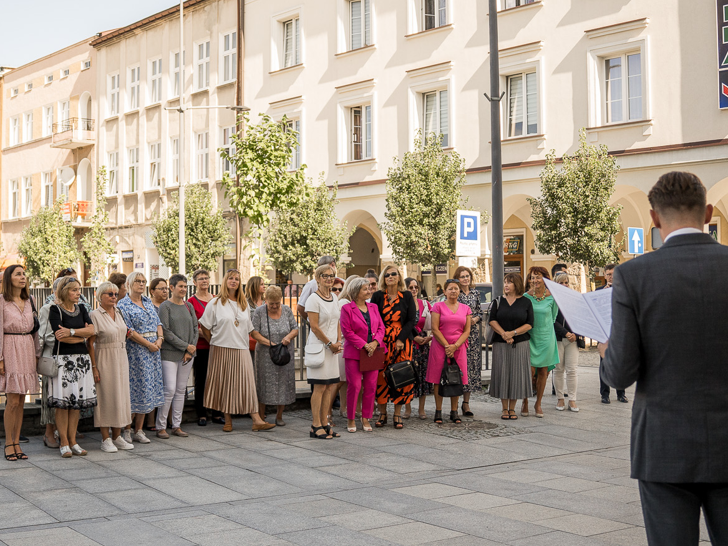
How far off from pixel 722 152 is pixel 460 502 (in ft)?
62.5

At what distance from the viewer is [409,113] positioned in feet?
102

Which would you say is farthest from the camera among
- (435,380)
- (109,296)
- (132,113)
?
(132,113)

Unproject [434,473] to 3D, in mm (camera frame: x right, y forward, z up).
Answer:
(686, 9293, -1975)

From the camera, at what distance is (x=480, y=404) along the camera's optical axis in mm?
15089

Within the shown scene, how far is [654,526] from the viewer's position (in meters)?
3.68

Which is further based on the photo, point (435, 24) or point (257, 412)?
point (435, 24)

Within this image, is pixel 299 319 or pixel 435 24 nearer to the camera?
pixel 299 319

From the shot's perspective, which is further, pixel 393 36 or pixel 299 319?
pixel 393 36

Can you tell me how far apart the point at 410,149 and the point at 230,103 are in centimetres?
984

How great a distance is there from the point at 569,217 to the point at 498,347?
12.3 metres

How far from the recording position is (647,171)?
25735mm

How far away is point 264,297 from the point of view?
1337 centimetres

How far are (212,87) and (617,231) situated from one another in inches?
771

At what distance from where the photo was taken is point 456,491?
8434 millimetres

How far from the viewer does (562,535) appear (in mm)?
6847

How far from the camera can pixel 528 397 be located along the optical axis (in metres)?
13.8

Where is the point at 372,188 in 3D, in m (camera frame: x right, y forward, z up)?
(0.25, 32.22, 2.86)

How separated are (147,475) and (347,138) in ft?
82.6

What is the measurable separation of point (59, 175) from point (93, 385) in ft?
132

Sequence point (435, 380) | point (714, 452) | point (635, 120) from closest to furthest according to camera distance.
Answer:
point (714, 452)
point (435, 380)
point (635, 120)

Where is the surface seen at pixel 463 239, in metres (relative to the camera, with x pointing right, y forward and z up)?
(1.71, 16.53, 0.57)

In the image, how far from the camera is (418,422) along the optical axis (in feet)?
42.9
